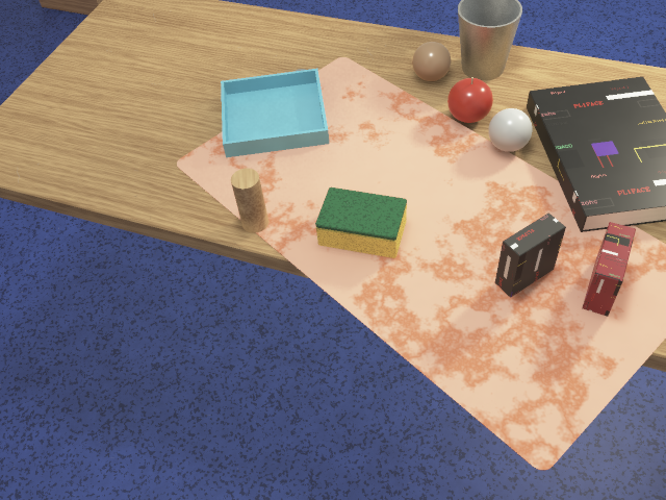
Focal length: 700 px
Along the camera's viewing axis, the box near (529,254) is 75.1 centimetres out.
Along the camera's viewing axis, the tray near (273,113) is 102.6 centimetres out.
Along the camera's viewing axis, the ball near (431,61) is 100.9 centimetres out.
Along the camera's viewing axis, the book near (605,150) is 89.4 centimetres out.
